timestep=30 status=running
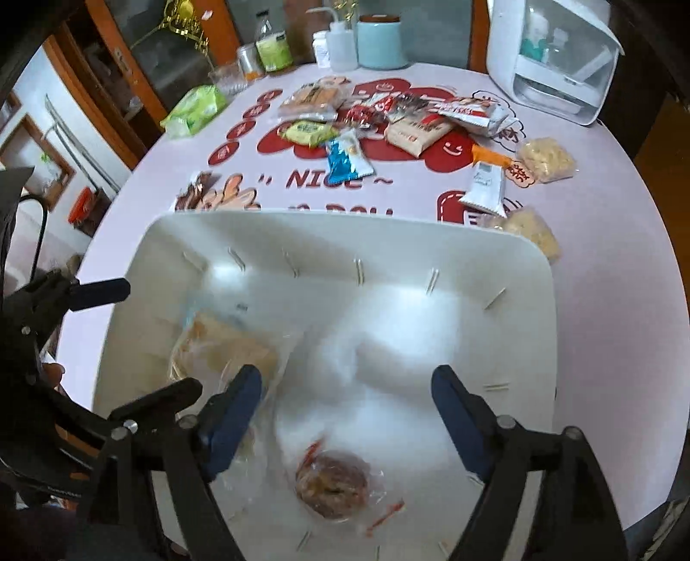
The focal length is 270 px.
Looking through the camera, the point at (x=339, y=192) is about 28 cm away.
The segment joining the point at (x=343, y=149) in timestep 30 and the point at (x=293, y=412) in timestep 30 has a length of 28 cm.
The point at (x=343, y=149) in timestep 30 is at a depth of 28 cm.
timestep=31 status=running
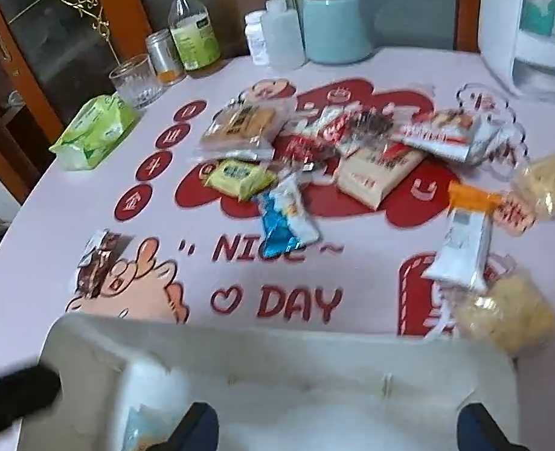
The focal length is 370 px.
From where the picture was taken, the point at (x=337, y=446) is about 22 cm away.
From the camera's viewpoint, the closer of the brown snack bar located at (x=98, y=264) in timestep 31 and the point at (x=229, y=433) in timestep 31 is the point at (x=229, y=433) in timestep 31.
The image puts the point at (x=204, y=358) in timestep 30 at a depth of 18 cm.
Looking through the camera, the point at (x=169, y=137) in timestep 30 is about 42 cm away.
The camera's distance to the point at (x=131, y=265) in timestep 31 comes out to 38 cm.
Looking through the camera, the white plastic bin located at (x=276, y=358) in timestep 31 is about 22 cm away.
